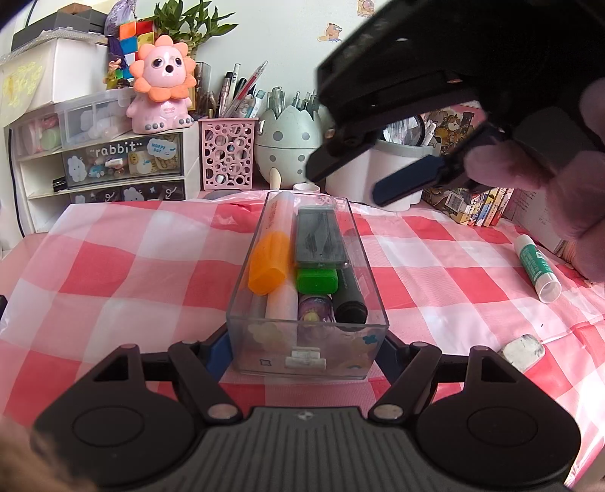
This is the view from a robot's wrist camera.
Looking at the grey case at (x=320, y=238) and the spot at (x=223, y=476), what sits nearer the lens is the spot at (x=223, y=476).
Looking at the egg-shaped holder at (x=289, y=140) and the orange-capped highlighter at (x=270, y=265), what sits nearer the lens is the orange-capped highlighter.
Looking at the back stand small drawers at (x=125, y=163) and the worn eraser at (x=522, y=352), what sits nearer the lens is the worn eraser.
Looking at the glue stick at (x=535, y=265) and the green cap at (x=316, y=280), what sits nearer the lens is the green cap.
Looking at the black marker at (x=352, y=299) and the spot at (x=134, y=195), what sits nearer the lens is the black marker at (x=352, y=299).
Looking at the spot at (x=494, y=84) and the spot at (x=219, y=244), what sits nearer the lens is the spot at (x=494, y=84).
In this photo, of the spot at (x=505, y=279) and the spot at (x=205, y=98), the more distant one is the spot at (x=205, y=98).
